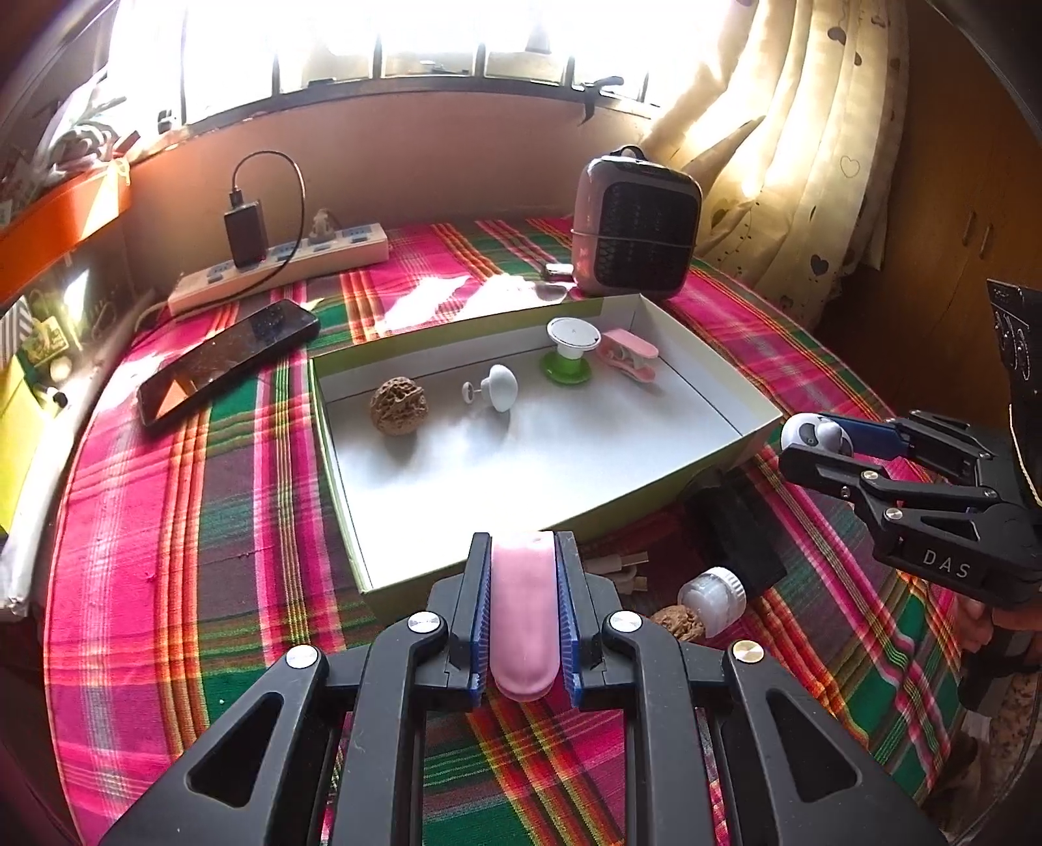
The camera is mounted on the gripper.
(1) Identify the direction, left or right, in which the black phone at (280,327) must move to be horizontally centred in the picture.
a. right
b. left
Solution: a
(2) Is the walnut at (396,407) over 1 cm wide?
a. No
b. Yes
Solution: b
